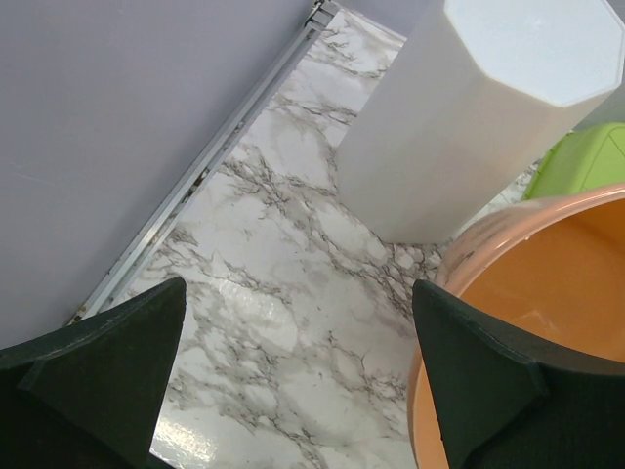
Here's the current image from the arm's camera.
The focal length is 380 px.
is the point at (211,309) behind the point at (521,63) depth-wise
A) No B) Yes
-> B
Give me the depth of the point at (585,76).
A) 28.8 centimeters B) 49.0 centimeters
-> A
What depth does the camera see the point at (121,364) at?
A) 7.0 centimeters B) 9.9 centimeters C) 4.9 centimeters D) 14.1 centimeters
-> B
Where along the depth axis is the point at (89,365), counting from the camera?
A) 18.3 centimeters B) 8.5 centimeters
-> B
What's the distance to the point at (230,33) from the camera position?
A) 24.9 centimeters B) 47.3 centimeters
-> B
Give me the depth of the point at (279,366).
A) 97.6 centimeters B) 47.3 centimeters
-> B
